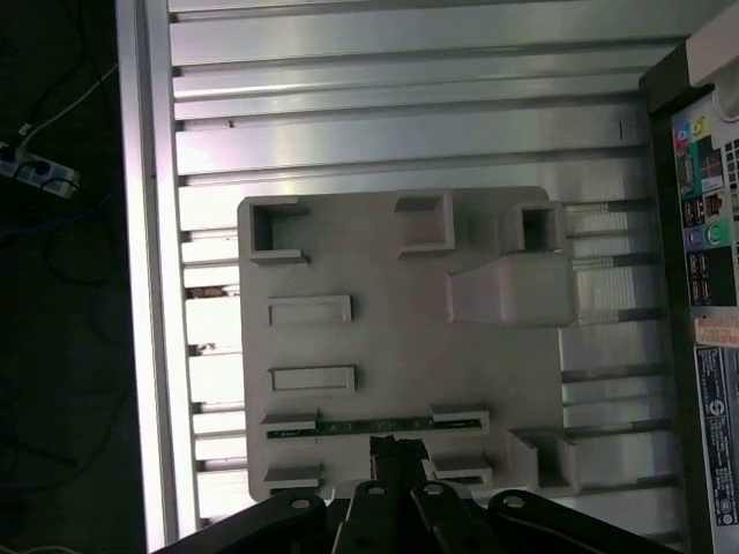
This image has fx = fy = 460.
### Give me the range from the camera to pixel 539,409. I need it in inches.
12.4

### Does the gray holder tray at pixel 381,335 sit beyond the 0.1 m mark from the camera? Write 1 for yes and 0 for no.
1

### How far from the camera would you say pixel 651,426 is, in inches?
12.7

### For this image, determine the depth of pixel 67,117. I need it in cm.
115.0

